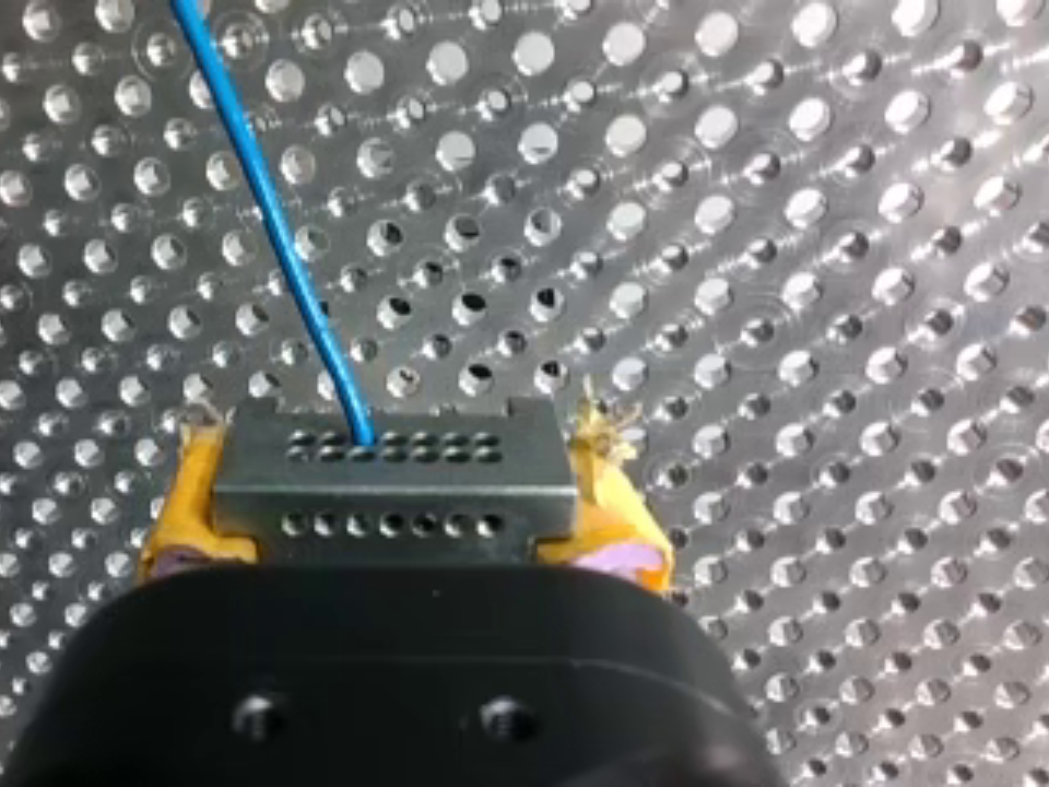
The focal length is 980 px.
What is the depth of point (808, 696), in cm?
28.5
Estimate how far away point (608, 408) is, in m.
0.26
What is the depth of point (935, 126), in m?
0.22
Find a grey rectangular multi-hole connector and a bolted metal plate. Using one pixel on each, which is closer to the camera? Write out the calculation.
Grey rectangular multi-hole connector: at (457, 493), depth ≈ 11.5 cm
Bolted metal plate: at (729, 204), depth ≈ 23.2 cm
Comparison: 11.5 < 23.2
Answer: grey rectangular multi-hole connector
